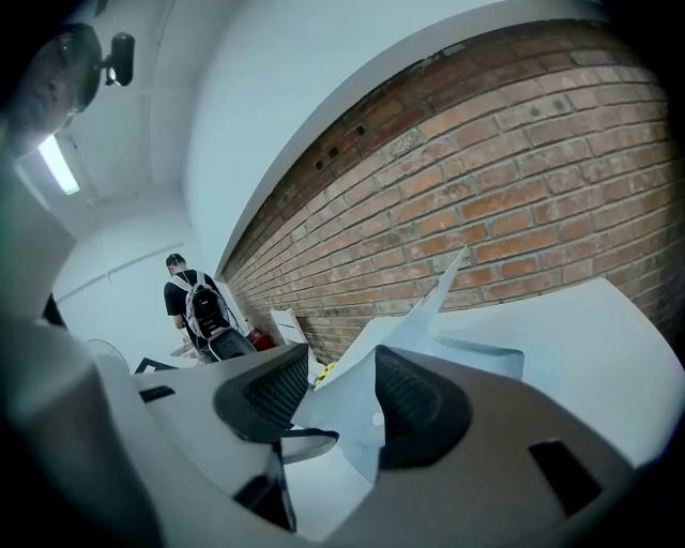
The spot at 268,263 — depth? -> 100.3 cm.
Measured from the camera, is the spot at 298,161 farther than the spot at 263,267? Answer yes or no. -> No.
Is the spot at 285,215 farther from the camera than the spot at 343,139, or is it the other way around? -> The spot at 285,215.
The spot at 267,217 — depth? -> 82.9 cm.
